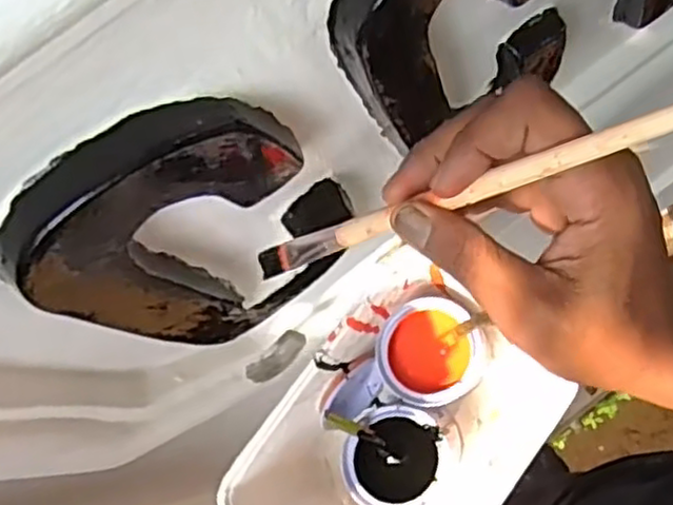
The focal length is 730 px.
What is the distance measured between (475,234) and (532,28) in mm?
159

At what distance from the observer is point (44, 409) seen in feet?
1.32

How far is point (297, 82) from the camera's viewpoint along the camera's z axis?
0.31 metres

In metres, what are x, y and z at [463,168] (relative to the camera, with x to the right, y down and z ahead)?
(0.046, -0.030, 0.256)

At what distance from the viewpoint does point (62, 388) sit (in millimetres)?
411

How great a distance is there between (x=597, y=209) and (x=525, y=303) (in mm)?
42

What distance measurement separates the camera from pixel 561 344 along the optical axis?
25.4 cm

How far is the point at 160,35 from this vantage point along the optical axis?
0.824 feet

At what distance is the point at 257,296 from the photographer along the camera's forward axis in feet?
1.38

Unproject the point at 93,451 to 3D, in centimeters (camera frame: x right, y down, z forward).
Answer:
(-12.3, 10.7, 43.6)

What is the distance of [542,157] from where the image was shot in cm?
24.0

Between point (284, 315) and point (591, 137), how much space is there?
1.002ft

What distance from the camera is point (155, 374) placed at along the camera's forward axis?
461 millimetres

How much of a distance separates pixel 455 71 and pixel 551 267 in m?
0.15

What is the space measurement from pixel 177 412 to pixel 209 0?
29.0cm

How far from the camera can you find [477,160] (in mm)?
253

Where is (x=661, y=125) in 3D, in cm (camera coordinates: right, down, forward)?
(9.7, -3.8, 20.5)
